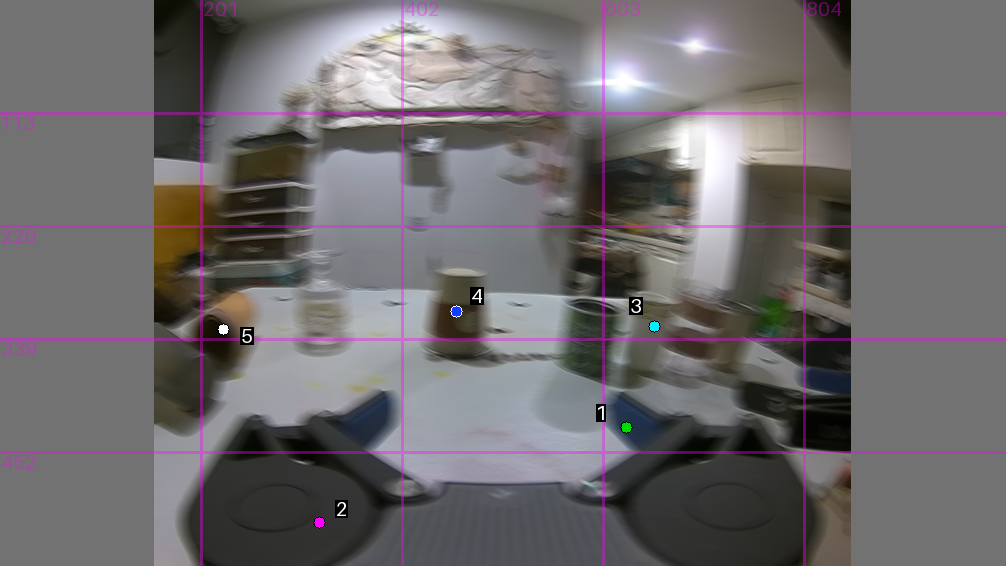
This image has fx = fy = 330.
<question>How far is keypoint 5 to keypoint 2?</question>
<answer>0.398 metres</answer>
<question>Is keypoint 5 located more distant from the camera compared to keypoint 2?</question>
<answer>yep</answer>
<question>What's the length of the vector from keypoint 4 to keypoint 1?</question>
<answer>0.300 metres</answer>
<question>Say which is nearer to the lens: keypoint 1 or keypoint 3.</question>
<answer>keypoint 1</answer>
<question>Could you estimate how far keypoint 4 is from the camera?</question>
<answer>0.398 metres</answer>
